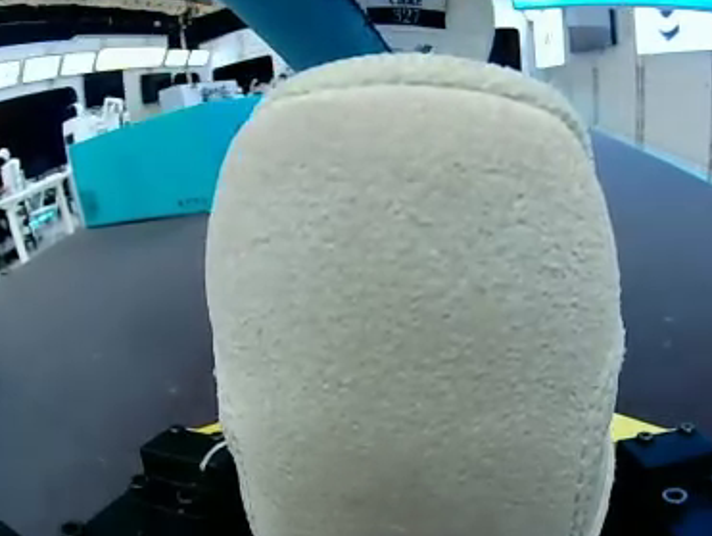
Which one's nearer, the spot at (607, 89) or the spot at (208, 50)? The spot at (607, 89)
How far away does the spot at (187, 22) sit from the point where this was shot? 5.81 m
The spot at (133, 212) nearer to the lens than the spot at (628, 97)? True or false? True
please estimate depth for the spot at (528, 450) 0.04 m
